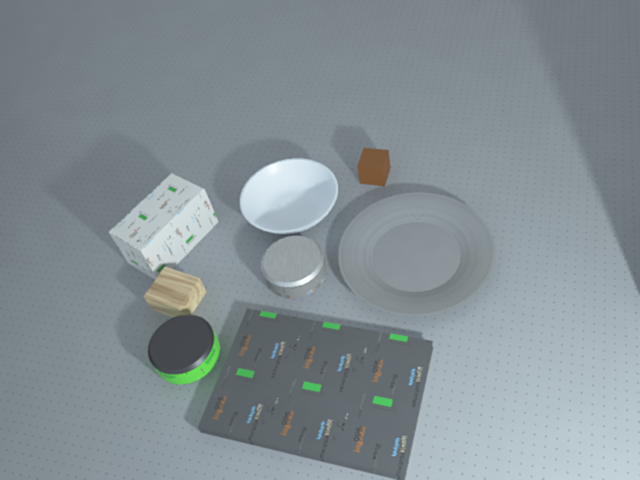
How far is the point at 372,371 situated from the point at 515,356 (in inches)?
6.63

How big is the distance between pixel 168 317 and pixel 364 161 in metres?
0.353

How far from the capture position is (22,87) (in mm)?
1292

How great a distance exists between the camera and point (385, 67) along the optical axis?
1.156 m

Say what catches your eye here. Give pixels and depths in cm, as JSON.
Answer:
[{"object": "cube", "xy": [374, 166], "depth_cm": 95.6}, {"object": "box", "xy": [164, 226], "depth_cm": 89.7}]

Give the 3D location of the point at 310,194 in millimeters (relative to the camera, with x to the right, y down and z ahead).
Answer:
(-14, -68, 988)

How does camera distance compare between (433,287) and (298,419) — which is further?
(433,287)

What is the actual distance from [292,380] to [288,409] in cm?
3.7

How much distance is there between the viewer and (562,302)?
81.4 centimetres

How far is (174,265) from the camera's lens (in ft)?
3.096

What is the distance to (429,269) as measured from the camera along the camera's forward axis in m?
0.870

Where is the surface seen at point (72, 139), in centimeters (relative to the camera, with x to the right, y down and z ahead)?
(-43.4, -17.6, 116.5)

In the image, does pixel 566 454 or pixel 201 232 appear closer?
pixel 566 454

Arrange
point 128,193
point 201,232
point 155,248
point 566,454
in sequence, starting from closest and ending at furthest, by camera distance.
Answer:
1. point 566,454
2. point 155,248
3. point 201,232
4. point 128,193

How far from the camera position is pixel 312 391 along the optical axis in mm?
775

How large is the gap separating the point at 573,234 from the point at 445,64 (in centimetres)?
40.9

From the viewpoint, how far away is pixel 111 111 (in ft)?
3.933

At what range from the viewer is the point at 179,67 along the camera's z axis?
49.28 inches
